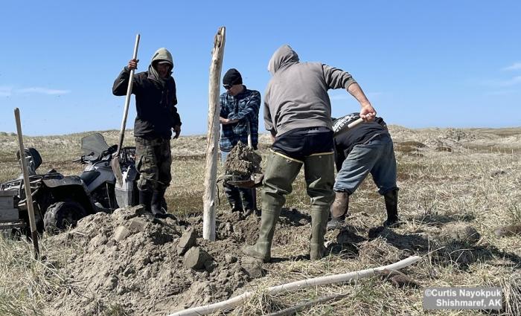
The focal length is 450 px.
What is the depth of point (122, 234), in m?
4.521
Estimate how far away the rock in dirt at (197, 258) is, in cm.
398.0
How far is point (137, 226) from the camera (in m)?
4.539
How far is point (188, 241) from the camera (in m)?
4.164
